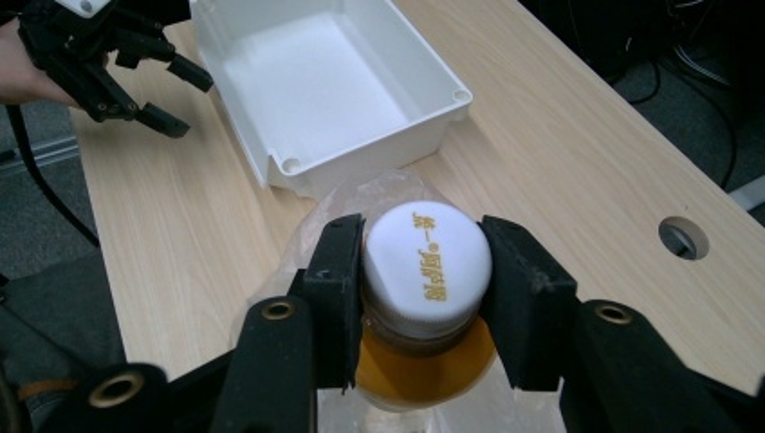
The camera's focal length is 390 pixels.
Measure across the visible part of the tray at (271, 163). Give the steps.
Physical span ≈ 22.3 cm
Opposite edges: (226, 111), (419, 34)
Apparent span = sqrt((419 - 226)^2 + (111 - 34)^2) = 208 px
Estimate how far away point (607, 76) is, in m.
1.499
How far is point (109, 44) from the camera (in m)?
0.341
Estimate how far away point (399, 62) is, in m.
0.458
